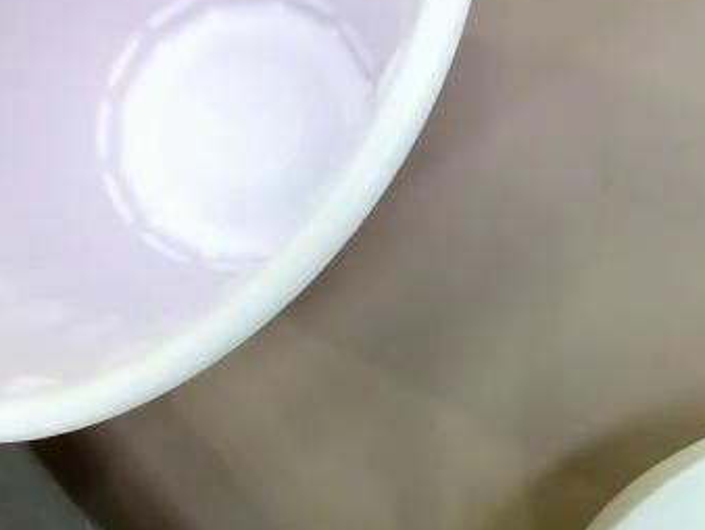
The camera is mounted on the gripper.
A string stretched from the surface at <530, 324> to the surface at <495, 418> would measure 2 centimetres.
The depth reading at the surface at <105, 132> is 15 centimetres.
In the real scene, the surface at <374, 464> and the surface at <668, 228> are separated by 9 centimetres, point to point.
